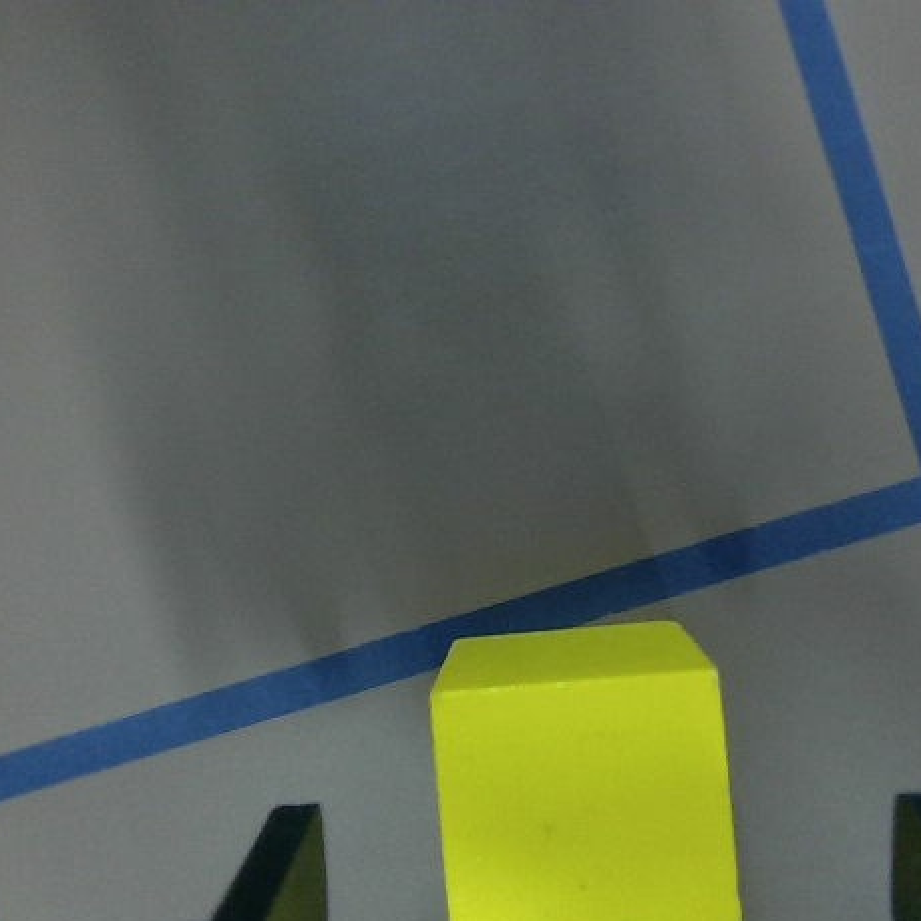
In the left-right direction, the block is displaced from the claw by 0.004 metres to the left.
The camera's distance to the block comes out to 0.158 metres.
